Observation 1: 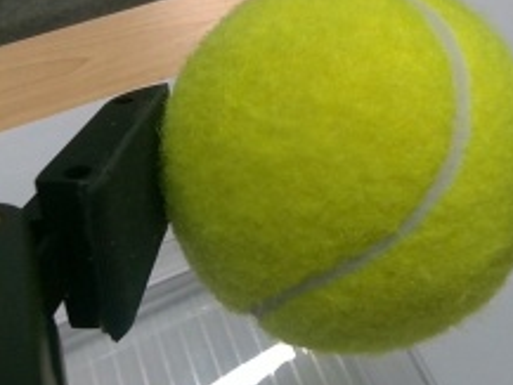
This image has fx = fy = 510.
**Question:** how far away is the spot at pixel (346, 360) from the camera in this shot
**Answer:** 23.2 cm

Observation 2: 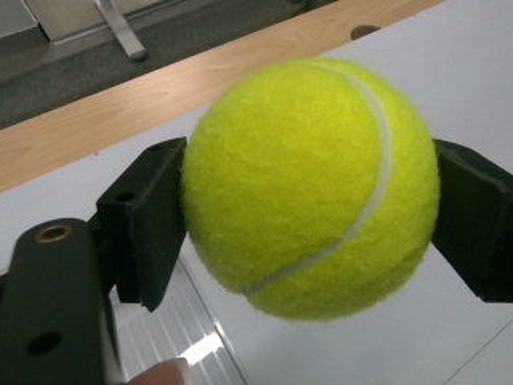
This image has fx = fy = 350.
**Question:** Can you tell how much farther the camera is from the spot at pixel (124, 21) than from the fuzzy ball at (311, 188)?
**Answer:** 144.6 cm

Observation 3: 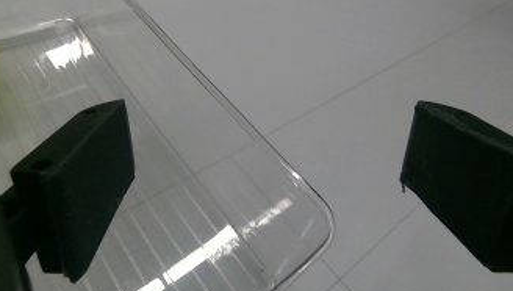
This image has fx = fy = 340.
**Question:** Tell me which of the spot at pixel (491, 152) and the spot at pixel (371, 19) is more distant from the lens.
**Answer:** the spot at pixel (371, 19)

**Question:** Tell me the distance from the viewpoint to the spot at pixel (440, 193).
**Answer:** 8.6 cm

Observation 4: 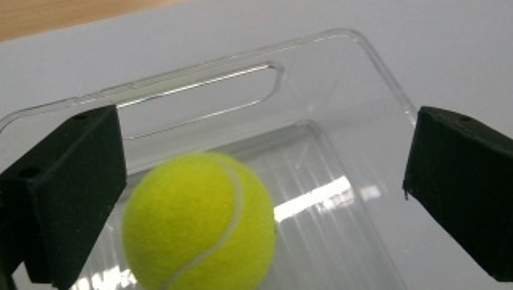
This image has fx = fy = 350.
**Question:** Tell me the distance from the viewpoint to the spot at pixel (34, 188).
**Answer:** 6.2 cm

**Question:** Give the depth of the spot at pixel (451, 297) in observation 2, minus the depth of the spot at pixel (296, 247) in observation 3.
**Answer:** 6.1 cm

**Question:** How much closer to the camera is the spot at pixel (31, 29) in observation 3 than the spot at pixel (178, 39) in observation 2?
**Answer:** 127.6 cm

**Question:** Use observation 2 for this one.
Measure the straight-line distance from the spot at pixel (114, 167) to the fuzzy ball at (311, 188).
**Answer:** 27.0 cm

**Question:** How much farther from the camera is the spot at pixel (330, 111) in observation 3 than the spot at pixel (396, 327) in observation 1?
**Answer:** 15.7 cm

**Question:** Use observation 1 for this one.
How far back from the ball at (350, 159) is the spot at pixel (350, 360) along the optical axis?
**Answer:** 15.6 cm

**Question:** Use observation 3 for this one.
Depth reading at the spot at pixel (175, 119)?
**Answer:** 21.1 cm

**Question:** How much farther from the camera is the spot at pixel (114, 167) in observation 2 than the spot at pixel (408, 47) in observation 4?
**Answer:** 4.9 cm

